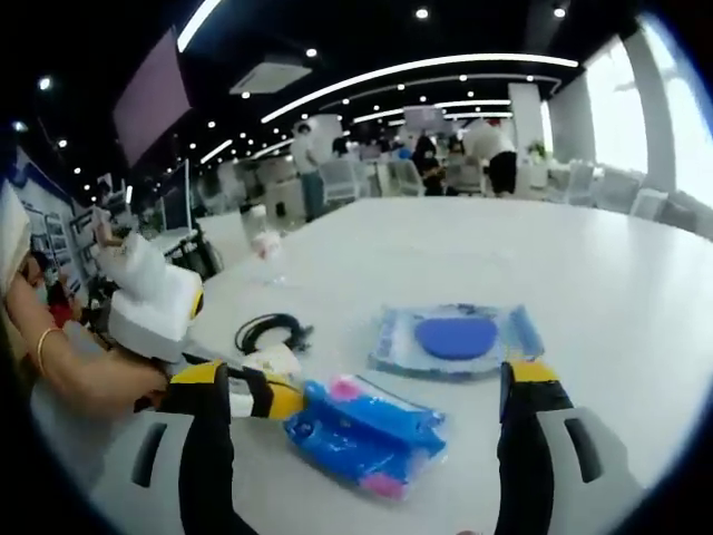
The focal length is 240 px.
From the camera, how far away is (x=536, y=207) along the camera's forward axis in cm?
72.1

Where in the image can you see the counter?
(579, 268)

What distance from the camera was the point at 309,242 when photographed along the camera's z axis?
740mm

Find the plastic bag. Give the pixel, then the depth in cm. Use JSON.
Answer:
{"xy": [363, 430], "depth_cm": 15.6}

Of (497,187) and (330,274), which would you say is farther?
(497,187)

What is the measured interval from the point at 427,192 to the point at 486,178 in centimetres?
83.7

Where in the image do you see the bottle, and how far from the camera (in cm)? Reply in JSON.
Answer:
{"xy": [260, 235], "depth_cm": 47.0}

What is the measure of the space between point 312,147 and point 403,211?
3.050 metres

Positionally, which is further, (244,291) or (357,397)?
(244,291)

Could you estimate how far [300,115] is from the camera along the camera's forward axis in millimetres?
4681

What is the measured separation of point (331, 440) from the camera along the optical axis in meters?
0.157

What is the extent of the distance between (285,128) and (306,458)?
5.940 meters

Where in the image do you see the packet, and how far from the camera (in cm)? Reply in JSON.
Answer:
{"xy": [452, 337], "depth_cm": 27.0}

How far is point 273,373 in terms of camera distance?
220mm

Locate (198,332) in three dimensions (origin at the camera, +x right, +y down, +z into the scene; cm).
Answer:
(-32.6, 14.0, 37.8)

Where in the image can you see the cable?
(270, 331)

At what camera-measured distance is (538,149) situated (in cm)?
217.0

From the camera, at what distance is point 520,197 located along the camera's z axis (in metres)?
2.409

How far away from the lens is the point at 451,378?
0.750ft

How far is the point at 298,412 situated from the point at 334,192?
2.820 m

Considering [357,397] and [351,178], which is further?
[351,178]

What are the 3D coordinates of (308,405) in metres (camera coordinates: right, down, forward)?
(-0.048, 0.127, 0.181)
